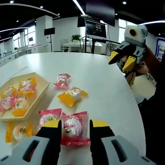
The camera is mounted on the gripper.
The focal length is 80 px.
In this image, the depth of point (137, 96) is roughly 130 cm.
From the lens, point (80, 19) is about 144 cm away.
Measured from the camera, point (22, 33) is 353 cm away.
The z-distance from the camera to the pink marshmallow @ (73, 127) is 10 cm.
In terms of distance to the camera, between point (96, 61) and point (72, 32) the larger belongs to point (72, 32).
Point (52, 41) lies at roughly 400 cm from the camera.
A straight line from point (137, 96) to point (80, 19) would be 228 cm long.
